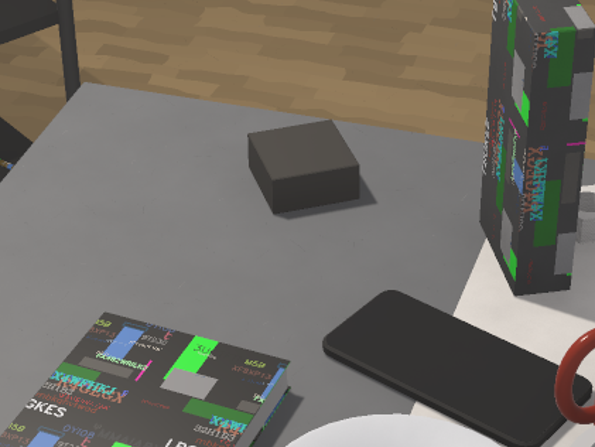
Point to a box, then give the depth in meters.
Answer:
(303, 166), 1.172 meters

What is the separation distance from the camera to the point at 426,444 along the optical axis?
96.1 cm

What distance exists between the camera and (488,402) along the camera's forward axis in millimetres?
996

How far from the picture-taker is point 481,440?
3.140 feet

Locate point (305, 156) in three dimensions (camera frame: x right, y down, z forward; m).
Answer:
(0.006, -0.047, 1.183)

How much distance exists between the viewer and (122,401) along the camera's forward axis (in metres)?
0.98

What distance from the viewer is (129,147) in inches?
49.27

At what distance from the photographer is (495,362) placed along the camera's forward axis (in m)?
1.03

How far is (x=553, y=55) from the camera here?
3.265ft

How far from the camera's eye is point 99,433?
95.7 centimetres
